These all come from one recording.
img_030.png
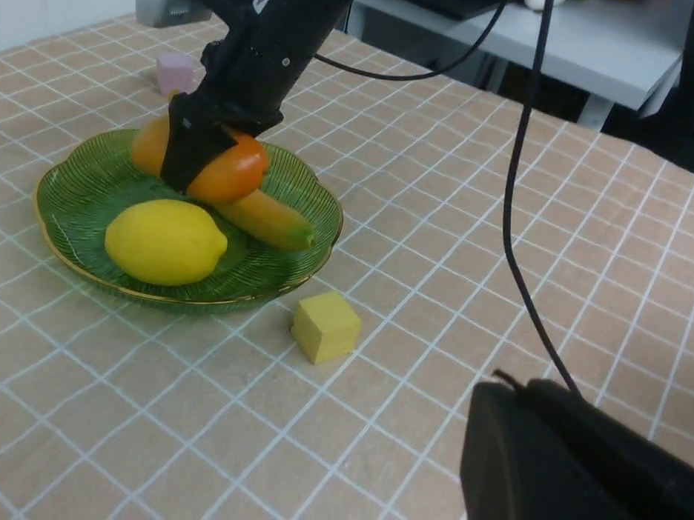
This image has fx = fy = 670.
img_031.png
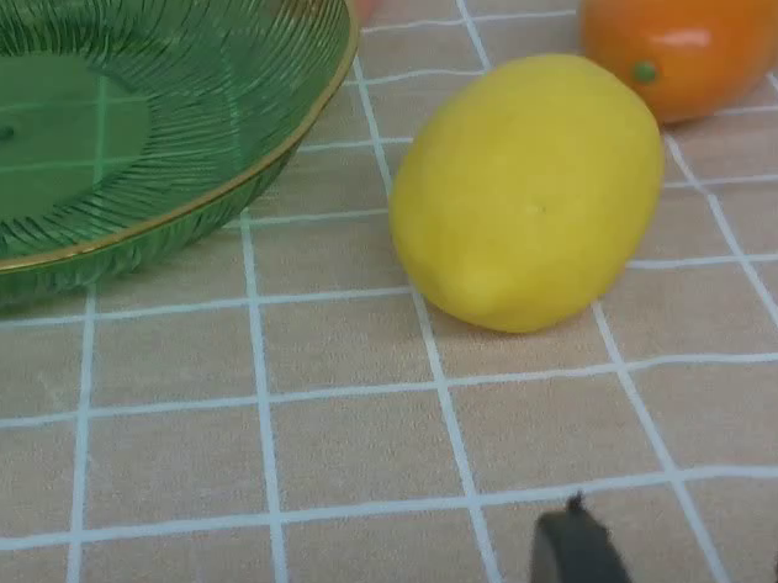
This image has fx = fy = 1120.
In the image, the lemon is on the right.
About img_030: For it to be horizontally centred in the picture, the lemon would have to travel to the right.
